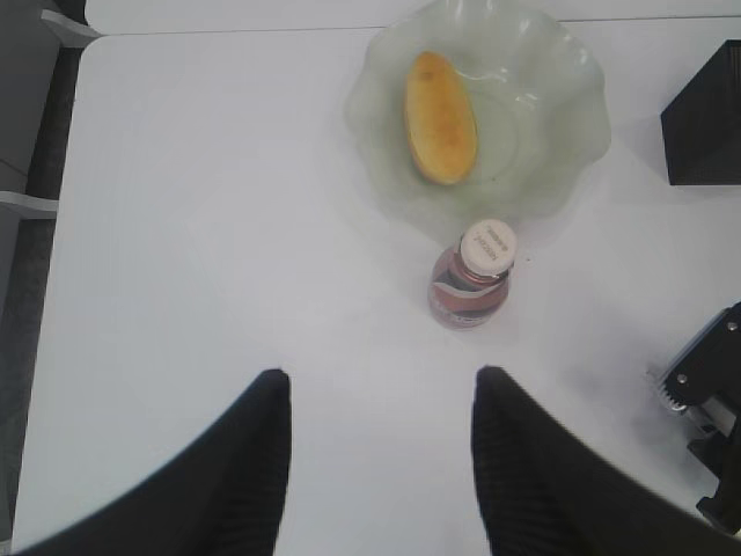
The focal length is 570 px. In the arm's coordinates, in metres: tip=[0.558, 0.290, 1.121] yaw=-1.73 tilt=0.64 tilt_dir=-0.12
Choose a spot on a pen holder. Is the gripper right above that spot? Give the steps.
Pen holder: pixel (701, 122)
Going straight down, the gripper lands at: (385, 416)
Gap right in the picture ≈ 0.250 m
Gap up in the picture ≈ 0.230 m
Picture right, in the arm's axes = (cos(yaw), sin(yaw)) = (cos(-1.73), sin(-1.73)) = (-0.159, -0.987)
Picture up, in the arm's axes = (-sin(yaw), cos(yaw)) = (0.987, -0.159)
Move = gap right × picture right + gap up × picture up = 0.250 × (-0.159, -0.987) + 0.230 × (0.987, -0.159) = (0.187, -0.283) m
New position = tip + move = (0.558, 0.290) + (0.187, -0.283) = (0.745, 0.007) m
Distance to move = √(0.187² + (-0.283)²) = 0.339 m
Lined up (within 0.02 m)? 0.339 ≥ 0.02, so no
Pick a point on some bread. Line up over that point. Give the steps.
Bread: pixel (438, 115)
Going straight down, the gripper lands at: (385, 416)
Gap right in the picture ≈ 0.042 m
Gap up in the picture ≈ 0.238 m
Picture right, in the arm's axes = (cos(yaw), sin(yaw)) = (cos(-1.73), sin(-1.73)) = (-0.159, -0.987)
Picture up, in the arm's axes = (-sin(yaw), cos(yaw)) = (0.987, -0.159)
Move = gap right × picture right + gap up × picture up = 0.042 × (-0.159, -0.987) + 0.238 × (0.987, -0.159) = (0.228, -0.079) m
New position = tip + move = (0.558, 0.290) + (0.228, -0.079) = (0.786, 0.211) m
Distance to move = √(0.228² + (-0.079)²) = 0.241 m
Lined up before moving (within 0.02 m)? 0.241 ≥ 0.02, so no
